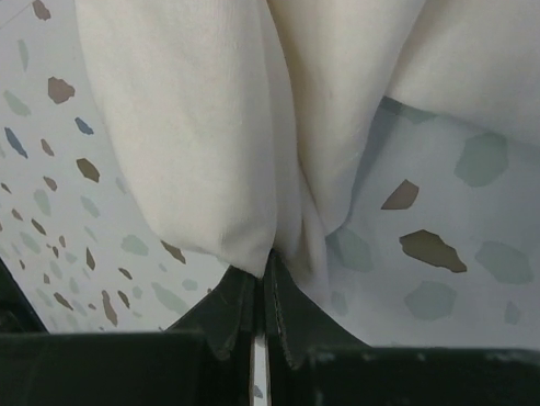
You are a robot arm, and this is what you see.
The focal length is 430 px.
camera proximity the spot at (459,48) vs the spot at (388,139) ... the spot at (459,48)
the cream cloth at (179,104) distance from viewpoint ... 113 mm
depth of the spot at (298,27) ... 115 mm
camera range to the spot at (310,51) ... 115 mm
depth of the spot at (448,123) ... 113 mm
